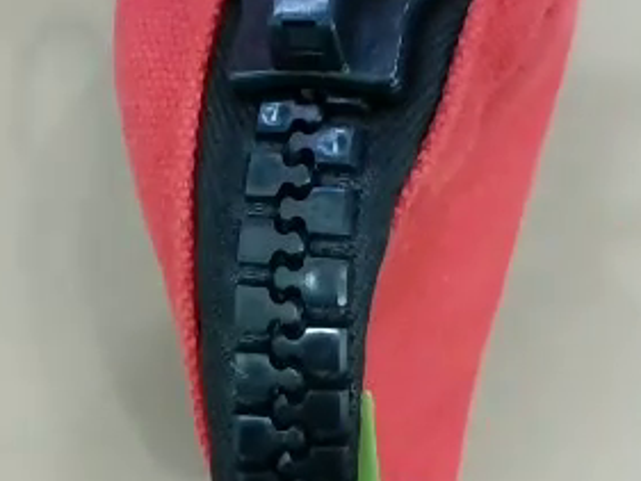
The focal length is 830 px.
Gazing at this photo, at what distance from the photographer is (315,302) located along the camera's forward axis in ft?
0.298

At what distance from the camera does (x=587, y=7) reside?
195 millimetres

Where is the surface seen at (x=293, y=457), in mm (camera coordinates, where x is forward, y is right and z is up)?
(94, -3, -25)

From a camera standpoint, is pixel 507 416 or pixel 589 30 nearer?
pixel 589 30

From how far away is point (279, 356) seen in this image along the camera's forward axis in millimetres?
92

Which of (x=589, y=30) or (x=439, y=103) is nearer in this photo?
(x=439, y=103)

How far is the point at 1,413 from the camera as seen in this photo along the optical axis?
0.257 meters

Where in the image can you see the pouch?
(452, 151)

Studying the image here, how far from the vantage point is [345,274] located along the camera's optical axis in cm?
9.1

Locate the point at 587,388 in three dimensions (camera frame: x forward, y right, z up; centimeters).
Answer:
(23.2, 7.8, -4.4)

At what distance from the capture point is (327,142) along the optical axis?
91 mm

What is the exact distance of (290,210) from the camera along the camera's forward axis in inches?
3.56

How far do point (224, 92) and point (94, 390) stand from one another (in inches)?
6.94

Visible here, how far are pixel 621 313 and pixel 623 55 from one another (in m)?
0.072

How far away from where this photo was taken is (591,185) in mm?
211

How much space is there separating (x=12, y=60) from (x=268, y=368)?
0.524ft

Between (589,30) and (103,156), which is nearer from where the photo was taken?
(589,30)

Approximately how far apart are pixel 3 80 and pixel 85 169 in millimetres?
35
